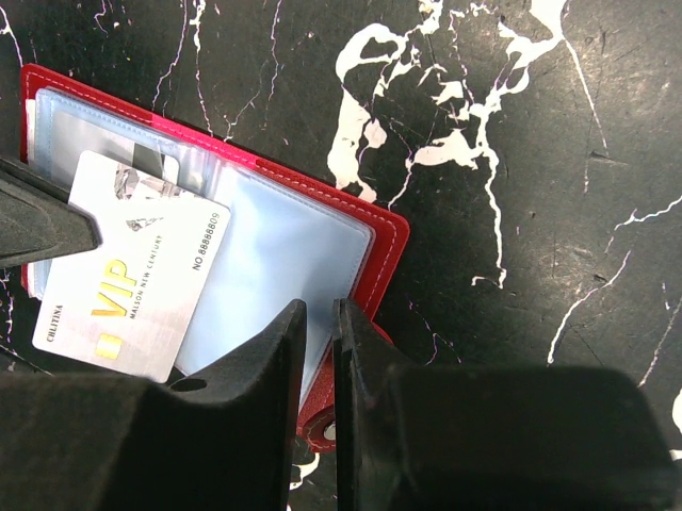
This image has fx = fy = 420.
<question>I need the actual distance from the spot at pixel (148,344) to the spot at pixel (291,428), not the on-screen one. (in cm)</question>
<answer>9.9cm</answer>
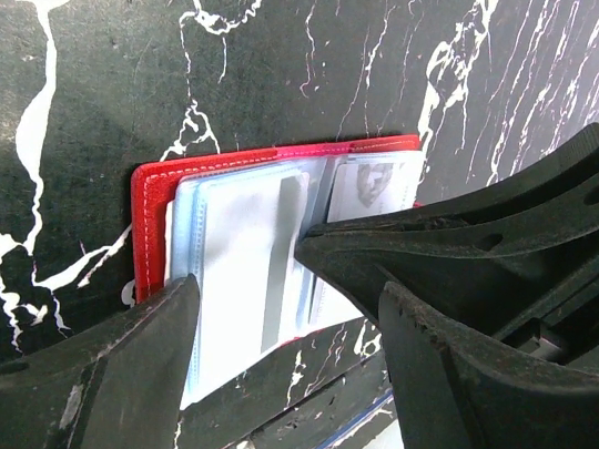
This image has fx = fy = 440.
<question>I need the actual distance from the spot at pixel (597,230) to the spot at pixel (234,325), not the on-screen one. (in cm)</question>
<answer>13.0cm</answer>
